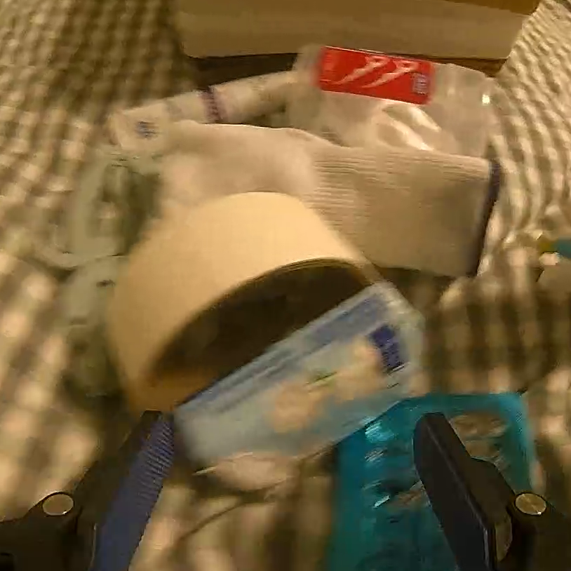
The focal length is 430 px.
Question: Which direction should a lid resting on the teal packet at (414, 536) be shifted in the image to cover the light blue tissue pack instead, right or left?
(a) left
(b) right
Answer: a

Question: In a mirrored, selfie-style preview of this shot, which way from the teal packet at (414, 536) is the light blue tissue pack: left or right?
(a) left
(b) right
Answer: b

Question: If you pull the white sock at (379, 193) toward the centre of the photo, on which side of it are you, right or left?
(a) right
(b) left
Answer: b

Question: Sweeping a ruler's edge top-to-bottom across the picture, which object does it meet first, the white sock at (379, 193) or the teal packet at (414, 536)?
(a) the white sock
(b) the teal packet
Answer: a

